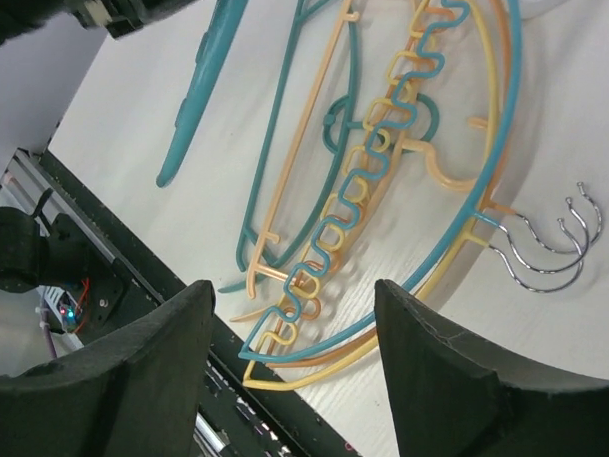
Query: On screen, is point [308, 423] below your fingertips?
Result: yes
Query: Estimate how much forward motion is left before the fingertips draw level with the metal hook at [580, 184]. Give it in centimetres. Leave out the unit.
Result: 15.1
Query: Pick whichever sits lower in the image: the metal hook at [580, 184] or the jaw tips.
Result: the jaw tips
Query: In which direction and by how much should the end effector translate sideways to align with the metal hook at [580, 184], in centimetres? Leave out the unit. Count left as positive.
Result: -21.3
